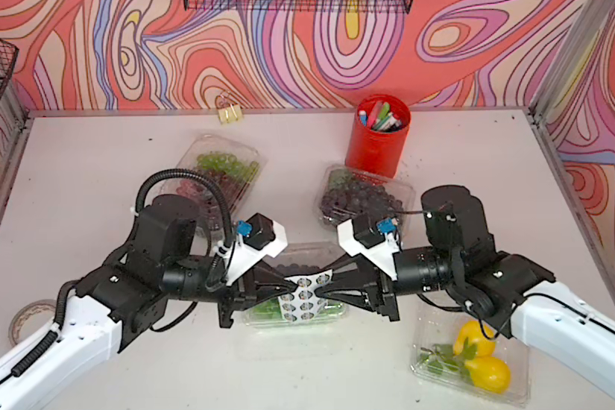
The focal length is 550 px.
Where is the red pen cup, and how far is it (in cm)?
(380, 128), 105.9 cm
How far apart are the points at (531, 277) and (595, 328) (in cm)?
8.2
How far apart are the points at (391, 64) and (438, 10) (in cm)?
15.3
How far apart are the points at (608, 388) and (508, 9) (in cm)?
80.1
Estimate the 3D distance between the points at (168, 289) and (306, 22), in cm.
67.8
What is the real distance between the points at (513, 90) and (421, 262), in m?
0.74
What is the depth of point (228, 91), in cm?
122.2
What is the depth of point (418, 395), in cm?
85.0
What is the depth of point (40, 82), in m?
1.20
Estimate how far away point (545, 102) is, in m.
1.22
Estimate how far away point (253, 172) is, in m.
1.10
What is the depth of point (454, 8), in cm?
106.5
